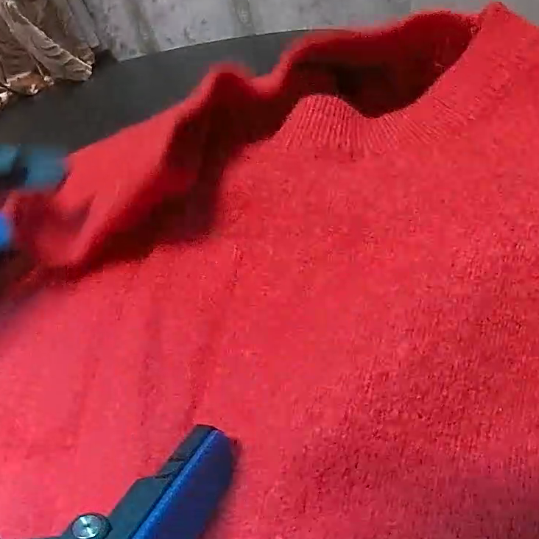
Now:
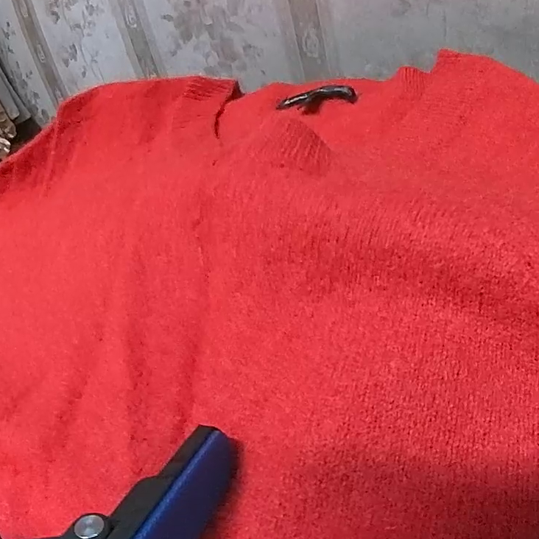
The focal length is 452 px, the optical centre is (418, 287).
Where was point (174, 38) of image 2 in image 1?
out of view
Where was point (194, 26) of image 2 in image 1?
out of view
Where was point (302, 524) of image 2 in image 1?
moved
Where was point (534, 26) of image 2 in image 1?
out of view
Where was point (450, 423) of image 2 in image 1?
moved
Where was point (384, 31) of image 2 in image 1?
out of view
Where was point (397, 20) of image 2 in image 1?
out of view
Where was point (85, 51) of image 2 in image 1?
out of view
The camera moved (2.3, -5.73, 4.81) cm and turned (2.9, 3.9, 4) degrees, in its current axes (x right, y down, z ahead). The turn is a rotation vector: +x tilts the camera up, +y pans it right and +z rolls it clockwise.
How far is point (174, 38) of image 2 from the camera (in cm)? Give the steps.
In image 1: out of view, so can't triangulate
Depth ≈ 31.0 cm
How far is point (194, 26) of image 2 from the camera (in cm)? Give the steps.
In image 1: out of view, so can't triangulate
Depth ≈ 30.0 cm
